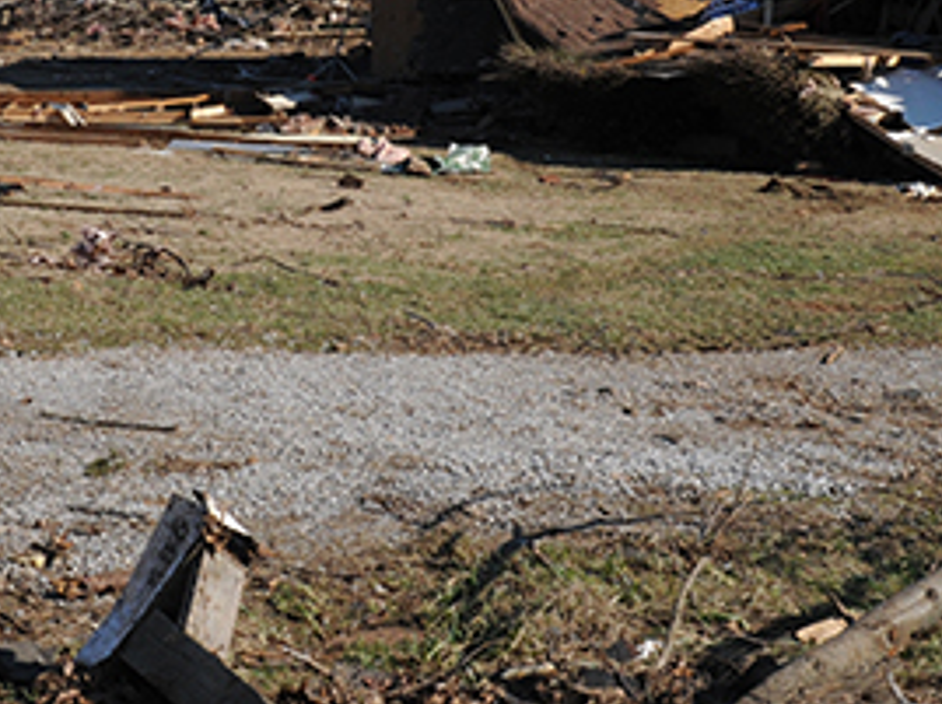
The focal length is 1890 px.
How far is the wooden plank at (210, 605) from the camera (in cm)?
435.9
